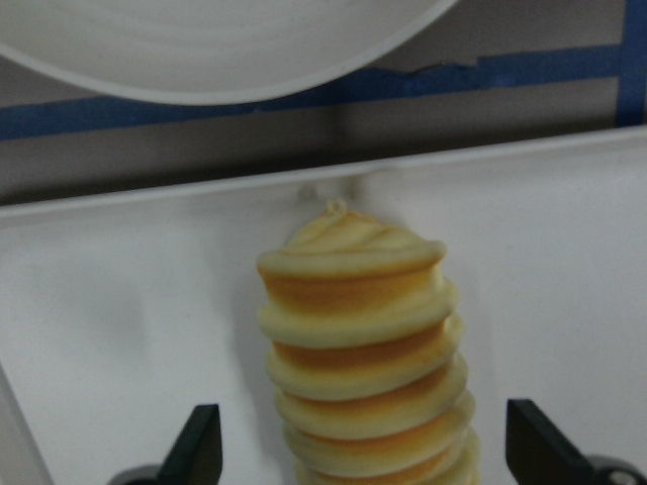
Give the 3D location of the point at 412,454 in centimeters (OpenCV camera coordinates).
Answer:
(2.7, 6.5, 14.4)

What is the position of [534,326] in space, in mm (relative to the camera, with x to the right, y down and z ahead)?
(81, 32, 182)

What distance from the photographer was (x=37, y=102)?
14.5cm

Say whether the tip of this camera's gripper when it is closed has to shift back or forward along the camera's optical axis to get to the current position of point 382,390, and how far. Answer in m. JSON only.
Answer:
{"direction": "back", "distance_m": 0.027}

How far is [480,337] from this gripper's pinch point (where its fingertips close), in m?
0.058

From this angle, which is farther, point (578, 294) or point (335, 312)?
point (578, 294)

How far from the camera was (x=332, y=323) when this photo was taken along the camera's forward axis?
0.431ft

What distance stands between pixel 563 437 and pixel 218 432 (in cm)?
9.7

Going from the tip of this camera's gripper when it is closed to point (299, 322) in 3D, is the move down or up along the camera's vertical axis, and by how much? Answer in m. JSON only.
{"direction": "up", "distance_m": 0.035}

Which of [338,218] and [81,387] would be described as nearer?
[338,218]

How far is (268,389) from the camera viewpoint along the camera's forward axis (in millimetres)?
186

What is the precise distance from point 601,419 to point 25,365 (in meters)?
0.235

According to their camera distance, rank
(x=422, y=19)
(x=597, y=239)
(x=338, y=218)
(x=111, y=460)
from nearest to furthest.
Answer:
(x=422, y=19)
(x=338, y=218)
(x=597, y=239)
(x=111, y=460)

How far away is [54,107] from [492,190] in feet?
0.475

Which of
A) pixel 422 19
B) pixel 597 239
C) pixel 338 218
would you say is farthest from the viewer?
pixel 597 239

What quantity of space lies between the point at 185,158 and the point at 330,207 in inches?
1.97

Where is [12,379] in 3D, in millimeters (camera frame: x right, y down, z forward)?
(-119, 52, 178)

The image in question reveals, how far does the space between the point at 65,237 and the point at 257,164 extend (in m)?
0.070

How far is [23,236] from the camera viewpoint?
0.518 ft

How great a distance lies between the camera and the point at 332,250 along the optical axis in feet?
0.446

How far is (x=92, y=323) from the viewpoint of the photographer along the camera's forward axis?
172 mm

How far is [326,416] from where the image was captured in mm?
141

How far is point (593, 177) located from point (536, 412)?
0.083m

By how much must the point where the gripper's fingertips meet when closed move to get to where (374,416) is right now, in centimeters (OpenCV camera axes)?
(0.2, -0.7, -2.2)

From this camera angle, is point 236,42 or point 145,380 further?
point 145,380

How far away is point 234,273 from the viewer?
16.8cm

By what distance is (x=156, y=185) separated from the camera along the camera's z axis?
0.515ft
